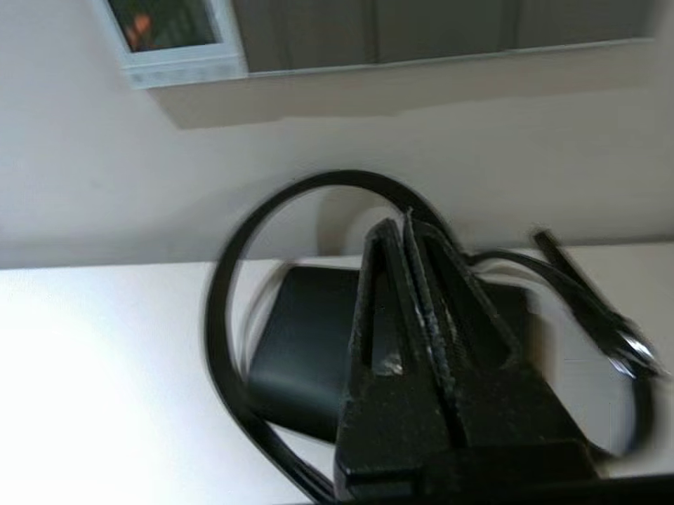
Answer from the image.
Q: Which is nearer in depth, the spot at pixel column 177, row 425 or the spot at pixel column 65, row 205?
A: spot at pixel column 177, row 425
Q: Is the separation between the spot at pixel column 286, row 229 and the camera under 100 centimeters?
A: Yes
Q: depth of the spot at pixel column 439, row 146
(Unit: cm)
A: 36.1
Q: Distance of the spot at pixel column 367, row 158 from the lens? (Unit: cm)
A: 37.4
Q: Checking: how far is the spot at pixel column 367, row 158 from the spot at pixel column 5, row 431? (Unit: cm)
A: 35.9
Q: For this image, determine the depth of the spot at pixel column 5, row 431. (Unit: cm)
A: 35.4
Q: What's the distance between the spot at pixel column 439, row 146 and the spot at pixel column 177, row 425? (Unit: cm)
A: 29.5
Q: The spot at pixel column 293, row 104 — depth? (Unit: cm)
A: 34.2
